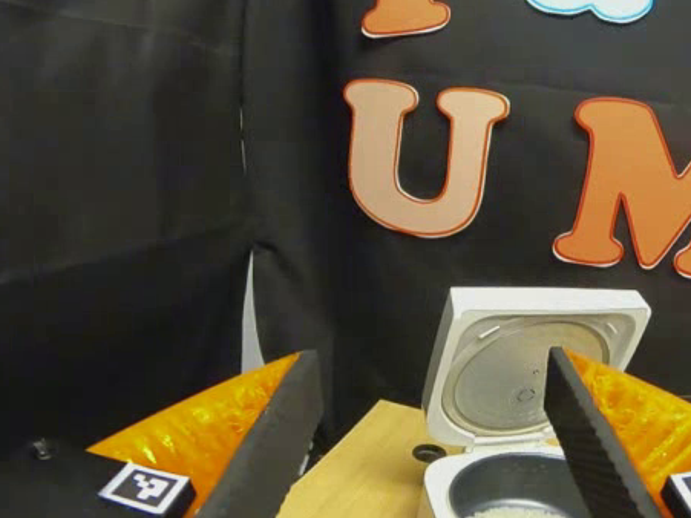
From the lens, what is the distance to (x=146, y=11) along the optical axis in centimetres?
72.3

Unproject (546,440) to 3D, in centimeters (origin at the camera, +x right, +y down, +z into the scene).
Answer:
(24.2, 28.1, 56.2)

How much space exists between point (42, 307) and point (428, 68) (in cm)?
80.6

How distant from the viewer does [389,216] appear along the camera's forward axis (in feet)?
3.097

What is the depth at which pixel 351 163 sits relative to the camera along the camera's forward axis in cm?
96.5

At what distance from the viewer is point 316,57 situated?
970 mm

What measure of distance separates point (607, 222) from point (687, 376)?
0.373 m

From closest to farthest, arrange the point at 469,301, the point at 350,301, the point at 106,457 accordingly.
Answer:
the point at 106,457 → the point at 469,301 → the point at 350,301

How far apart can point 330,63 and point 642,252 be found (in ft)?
2.448

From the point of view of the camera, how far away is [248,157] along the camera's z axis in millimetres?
1063

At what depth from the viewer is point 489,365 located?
1.637 ft

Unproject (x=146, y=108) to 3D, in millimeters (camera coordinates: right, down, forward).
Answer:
(-364, -281, 783)

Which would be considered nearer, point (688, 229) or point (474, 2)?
point (688, 229)

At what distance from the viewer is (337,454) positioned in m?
0.775

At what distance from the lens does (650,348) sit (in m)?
0.741

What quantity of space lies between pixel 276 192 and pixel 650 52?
0.816 m

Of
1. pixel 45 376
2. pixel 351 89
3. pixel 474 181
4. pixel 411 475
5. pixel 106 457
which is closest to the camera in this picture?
pixel 106 457

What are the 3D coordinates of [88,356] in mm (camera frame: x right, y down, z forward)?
(-427, 202, 725)

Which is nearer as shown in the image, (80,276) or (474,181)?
(80,276)

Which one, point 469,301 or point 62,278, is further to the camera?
point 62,278

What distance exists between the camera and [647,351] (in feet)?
2.445

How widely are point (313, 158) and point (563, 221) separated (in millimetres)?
540

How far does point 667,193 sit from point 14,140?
3.274 feet
